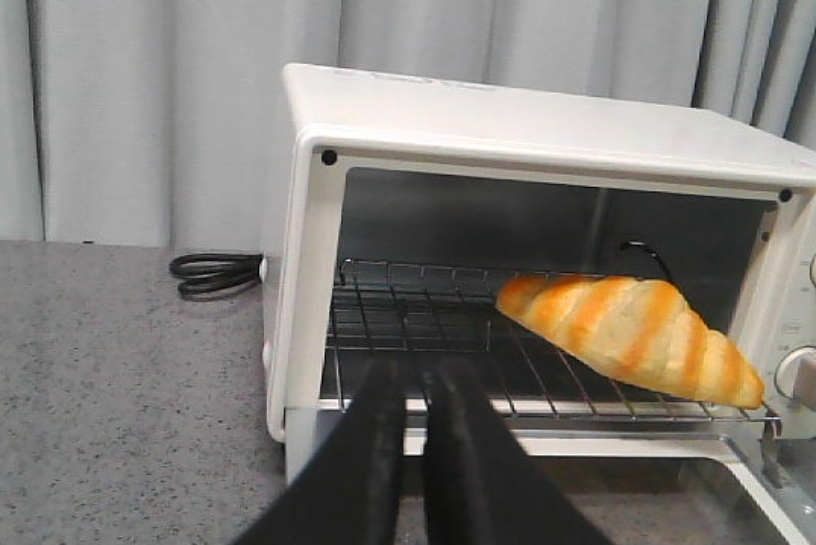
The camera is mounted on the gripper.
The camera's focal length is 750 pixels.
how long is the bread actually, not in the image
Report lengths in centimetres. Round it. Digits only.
14
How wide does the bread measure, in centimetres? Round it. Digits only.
6
